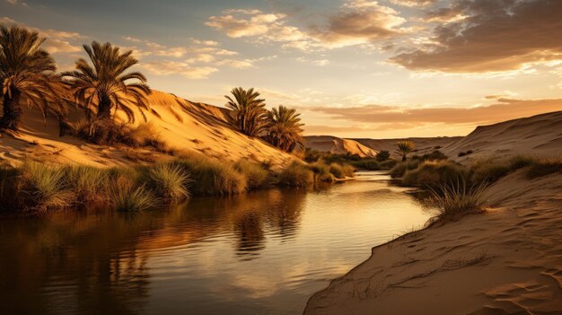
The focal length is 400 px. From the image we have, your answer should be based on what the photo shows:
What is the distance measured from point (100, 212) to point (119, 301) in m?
8.20

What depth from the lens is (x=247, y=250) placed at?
294 inches

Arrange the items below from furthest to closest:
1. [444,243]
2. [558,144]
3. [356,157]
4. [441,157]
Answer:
[356,157] → [441,157] → [558,144] → [444,243]

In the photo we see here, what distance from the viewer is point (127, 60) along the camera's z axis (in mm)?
22375

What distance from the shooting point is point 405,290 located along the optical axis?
4.12m

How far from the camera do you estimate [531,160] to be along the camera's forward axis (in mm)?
13930

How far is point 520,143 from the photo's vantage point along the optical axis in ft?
90.0

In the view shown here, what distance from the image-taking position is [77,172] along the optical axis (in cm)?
1327

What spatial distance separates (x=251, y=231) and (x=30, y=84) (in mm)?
15663

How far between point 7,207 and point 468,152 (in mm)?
31580

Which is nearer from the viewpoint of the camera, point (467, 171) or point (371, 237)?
point (371, 237)

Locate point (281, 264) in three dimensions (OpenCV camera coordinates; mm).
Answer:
(7, 1734, 6469)

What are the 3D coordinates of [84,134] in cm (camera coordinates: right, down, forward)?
(-1100, -131, 2234)

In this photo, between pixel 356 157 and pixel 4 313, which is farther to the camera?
pixel 356 157

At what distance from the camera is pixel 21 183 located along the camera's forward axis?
37.4 ft

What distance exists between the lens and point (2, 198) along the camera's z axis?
11391 millimetres

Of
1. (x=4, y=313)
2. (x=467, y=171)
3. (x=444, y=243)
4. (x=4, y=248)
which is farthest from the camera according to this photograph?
(x=467, y=171)

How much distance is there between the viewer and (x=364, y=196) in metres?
17.4

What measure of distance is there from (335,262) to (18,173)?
10302 millimetres

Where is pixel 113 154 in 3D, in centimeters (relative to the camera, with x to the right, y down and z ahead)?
(-891, -14, 2120)

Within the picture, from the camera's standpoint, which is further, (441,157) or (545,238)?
(441,157)

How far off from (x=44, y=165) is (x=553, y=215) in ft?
43.9

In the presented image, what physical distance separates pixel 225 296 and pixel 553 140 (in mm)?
25630
